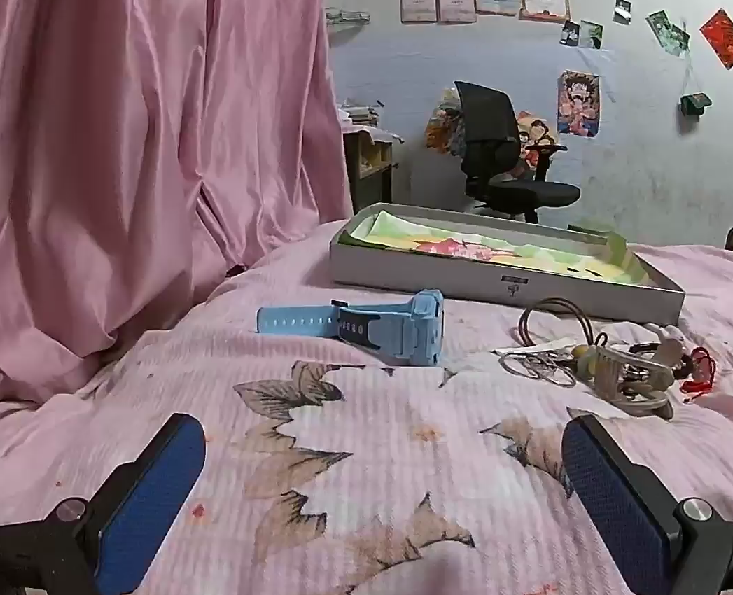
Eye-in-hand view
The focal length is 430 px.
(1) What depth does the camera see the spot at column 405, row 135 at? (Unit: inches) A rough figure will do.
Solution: 87 inches.
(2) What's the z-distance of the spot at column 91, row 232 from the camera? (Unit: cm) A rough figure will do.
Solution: 43 centimetres.
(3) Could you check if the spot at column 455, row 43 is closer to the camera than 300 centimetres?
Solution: Yes.
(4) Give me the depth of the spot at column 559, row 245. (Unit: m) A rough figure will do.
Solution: 0.57 metres.
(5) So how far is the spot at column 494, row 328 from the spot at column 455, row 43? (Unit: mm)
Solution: 2230 millimetres.
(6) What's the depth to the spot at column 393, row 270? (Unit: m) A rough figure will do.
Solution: 0.37 metres.
